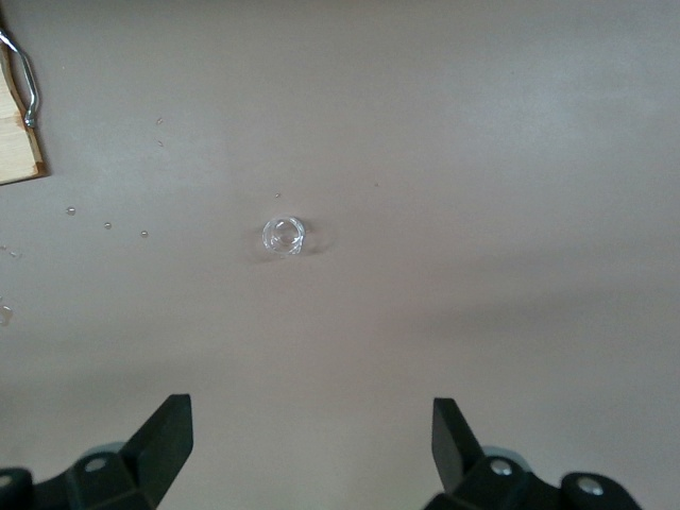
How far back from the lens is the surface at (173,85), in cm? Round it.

The camera is 53 cm from the surface at (173,85).

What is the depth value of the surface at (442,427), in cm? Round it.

Its depth is about 14 cm.

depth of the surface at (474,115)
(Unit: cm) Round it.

The surface at (474,115) sits about 54 cm away.

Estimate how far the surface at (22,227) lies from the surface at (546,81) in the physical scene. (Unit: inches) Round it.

29 in

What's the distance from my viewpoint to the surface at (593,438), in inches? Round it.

Estimated at 24 in.

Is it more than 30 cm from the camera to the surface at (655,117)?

yes

